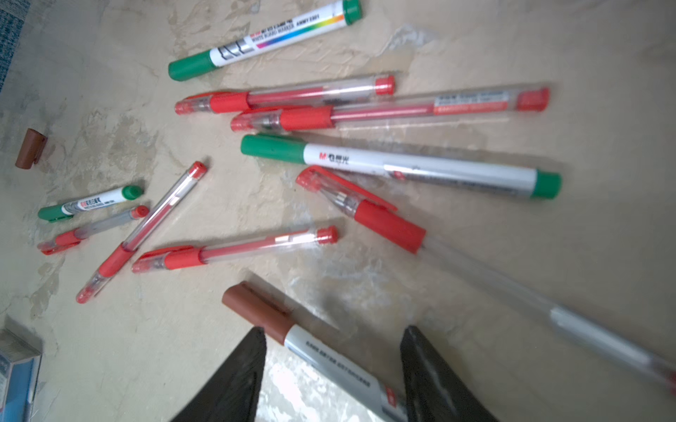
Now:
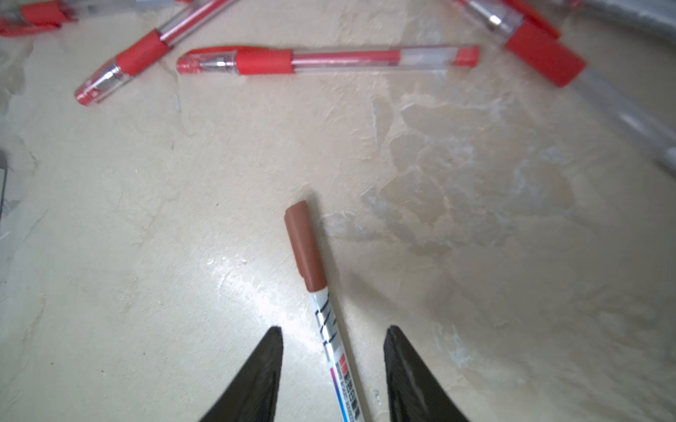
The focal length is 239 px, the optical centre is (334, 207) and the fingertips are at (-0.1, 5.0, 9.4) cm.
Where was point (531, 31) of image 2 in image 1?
[368, 208]
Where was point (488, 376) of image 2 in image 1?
out of view
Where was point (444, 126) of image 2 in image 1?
[327, 298]
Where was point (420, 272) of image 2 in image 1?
out of view
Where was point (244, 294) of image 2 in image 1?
out of view
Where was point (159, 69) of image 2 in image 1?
[129, 267]
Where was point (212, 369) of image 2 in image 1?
out of view
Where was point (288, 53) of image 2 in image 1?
[199, 251]
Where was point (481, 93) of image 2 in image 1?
[352, 261]
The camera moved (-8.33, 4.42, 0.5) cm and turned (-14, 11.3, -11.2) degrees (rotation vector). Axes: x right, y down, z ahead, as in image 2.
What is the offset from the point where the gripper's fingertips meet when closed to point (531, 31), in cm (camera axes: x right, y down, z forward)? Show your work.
In image 1: (368, 208)
Lens distortion: small
Without the rotation = (368, 208) rotated by (14, -11.3, 11.2) degrees = (326, 151)
Parallax in x = 326 - 531 = -205 px
Pixels from centre = 326 - 334 = -8 px
Depth = (focal length · move right - pixels from centre · move ahead) / parallax = (239 · (-8.33) - (-8) · 0.5) / (-205) = (-1990.87 - (-4)) / (-205) = -1986.87 / (-205) = 9.7 cm
Right of the camera ≈ 8.1 cm
Down from the camera ≈ -6.8 cm
Offset = (right, down, depth) - fingertips = (8.1, -6.8, 9.7) - (-0.1, 5.0, 9.4) = (8.2, -11.8, 0.3) cm
If I closed now, would that point be between the fingertips? no
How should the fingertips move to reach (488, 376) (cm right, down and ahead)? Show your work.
In image 1: out of view, so can't triangulate
Depth by eye ≈ 11.4 cm
Right of the camera ≈ 7.4 cm
Down from the camera ≈ 7.6 cm
Offset = (right, down, depth) - fingertips = (7.4, 7.6, 11.4) - (-0.1, 5.0, 9.4) = (7.5, 2.6, 2.0) cm
If I closed now, would that point be between the fingertips? no
